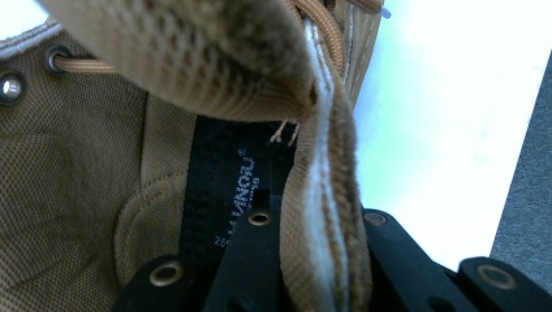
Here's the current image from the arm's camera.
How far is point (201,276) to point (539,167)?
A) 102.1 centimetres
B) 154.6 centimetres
A)
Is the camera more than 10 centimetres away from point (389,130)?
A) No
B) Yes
B)
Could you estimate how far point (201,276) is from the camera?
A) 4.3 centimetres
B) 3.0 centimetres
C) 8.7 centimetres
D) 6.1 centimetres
D)
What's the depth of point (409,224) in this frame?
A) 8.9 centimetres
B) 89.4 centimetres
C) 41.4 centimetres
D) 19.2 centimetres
D)
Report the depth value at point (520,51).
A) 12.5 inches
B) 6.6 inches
B)
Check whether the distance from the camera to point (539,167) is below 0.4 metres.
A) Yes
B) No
B)
